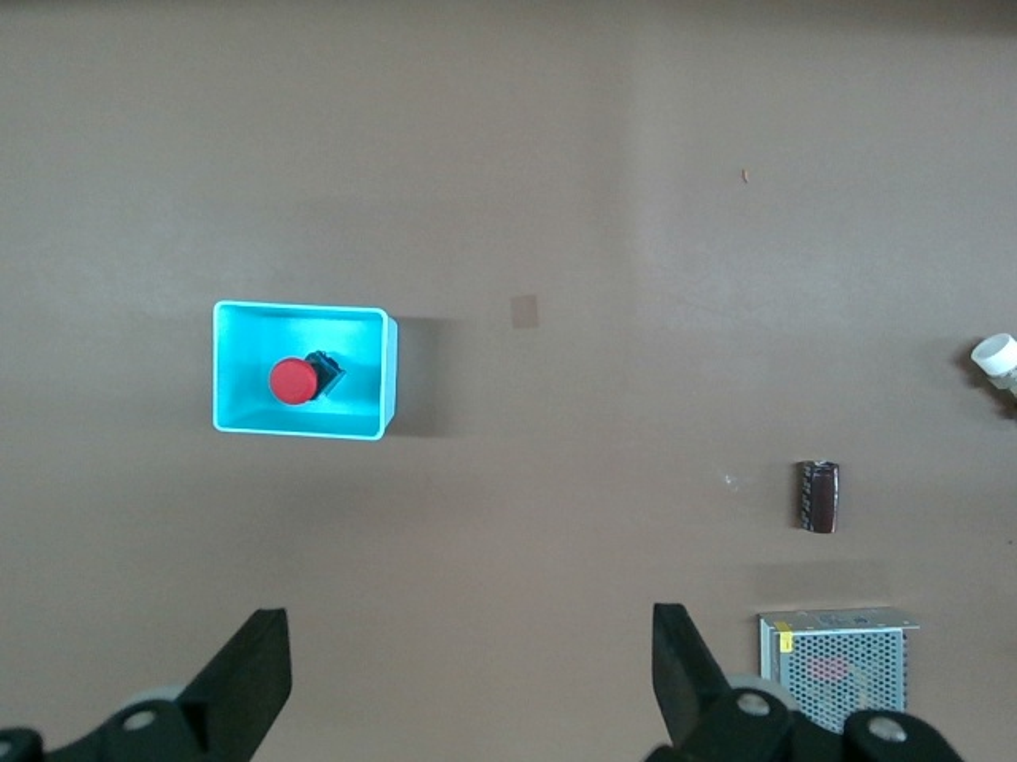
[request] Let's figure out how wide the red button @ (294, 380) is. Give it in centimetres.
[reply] 3.8 cm
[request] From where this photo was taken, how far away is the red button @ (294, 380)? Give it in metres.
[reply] 0.495 m
